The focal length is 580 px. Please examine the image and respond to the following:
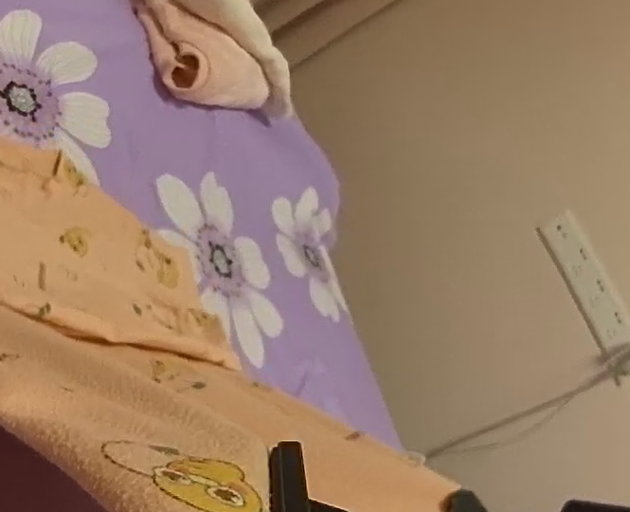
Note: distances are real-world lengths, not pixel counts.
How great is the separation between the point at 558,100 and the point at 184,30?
1.047 m

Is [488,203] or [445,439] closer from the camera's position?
[445,439]

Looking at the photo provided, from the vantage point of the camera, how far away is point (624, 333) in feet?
3.673

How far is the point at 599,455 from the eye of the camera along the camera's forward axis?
1.056m

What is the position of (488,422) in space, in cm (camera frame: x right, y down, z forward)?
(37.8, 35.1, 118.2)

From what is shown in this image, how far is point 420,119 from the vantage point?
5.006ft

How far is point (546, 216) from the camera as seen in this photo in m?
1.284

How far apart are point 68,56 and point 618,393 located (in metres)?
1.151

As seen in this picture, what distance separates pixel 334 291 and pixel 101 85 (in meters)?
0.535

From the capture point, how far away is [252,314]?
2.184 ft

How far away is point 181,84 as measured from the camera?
68.0 centimetres

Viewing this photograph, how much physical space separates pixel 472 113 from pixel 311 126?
1.572 ft

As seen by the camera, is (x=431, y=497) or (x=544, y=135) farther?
(x=544, y=135)

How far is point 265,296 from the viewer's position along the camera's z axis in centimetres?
72.3

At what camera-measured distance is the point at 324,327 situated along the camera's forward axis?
845 mm

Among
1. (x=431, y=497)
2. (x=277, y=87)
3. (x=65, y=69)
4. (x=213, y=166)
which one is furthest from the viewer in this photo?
(x=277, y=87)

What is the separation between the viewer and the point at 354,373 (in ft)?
2.791

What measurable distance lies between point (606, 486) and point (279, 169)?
89.9 centimetres

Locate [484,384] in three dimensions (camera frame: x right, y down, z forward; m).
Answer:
(0.374, 0.275, 1.218)

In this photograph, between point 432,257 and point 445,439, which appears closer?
point 445,439

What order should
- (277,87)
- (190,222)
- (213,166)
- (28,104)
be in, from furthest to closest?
(277,87), (213,166), (190,222), (28,104)

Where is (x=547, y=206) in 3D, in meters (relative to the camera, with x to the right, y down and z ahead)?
(0.545, -0.123, 1.293)

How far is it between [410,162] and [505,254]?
361mm
